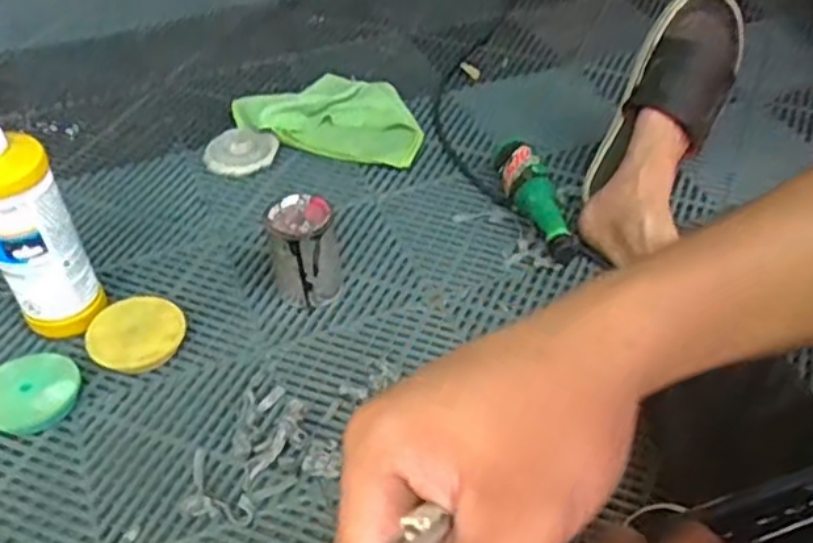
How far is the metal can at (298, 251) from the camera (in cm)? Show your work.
Opposite edges: (297, 193), (311, 308)
Real span across the line of sight: about 12.7 cm
Span in pixels = sqrt((311 - 297)^2 + (308 - 193)^2) = 116 px
Focal length: about 800 px
Distance from the camera = focal length * real span / span in pixels = 800 * 12.7 / 116 = 87.6 cm
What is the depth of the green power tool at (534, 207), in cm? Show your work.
Opposite edges: (511, 141), (561, 264)
Real span across the line of sight: about 15.9 cm
Span in pixels = sqrt((561 - 511)^2 + (264 - 141)^2) = 133 px
Distance from the camera = focal length * real span / span in pixels = 800 * 15.9 / 133 = 95.6 cm
